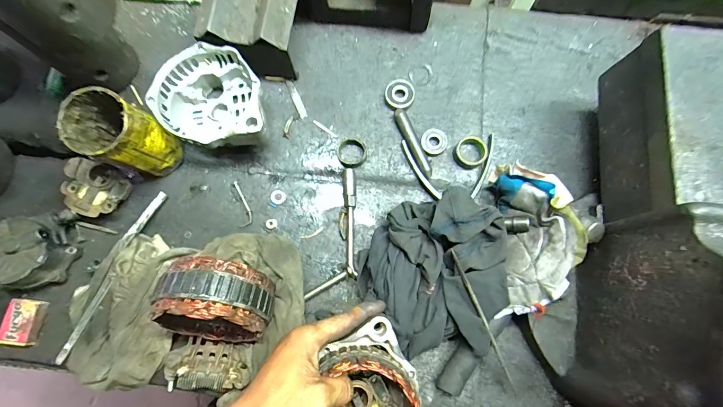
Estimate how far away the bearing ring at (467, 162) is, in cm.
44.3
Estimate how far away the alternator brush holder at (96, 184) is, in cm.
43.8
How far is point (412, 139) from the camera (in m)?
0.45
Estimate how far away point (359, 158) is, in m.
0.44
